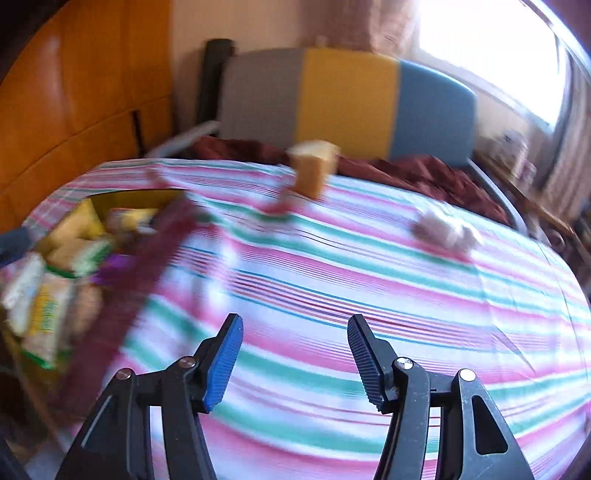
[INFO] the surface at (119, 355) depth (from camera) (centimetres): 14.4
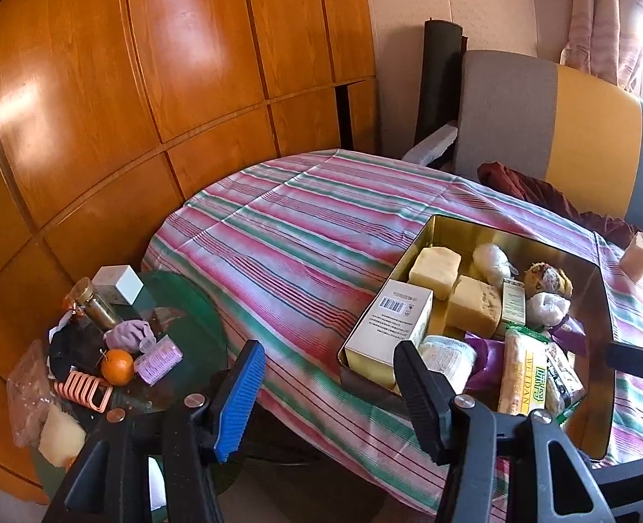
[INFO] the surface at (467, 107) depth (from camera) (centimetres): 85.1
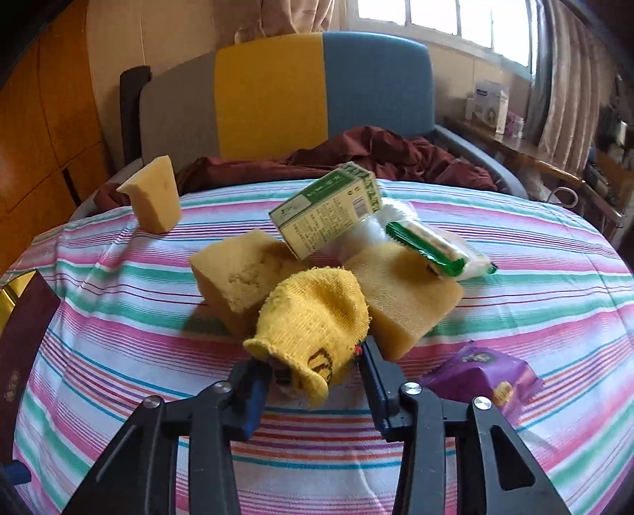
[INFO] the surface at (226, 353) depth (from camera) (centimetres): 14.0
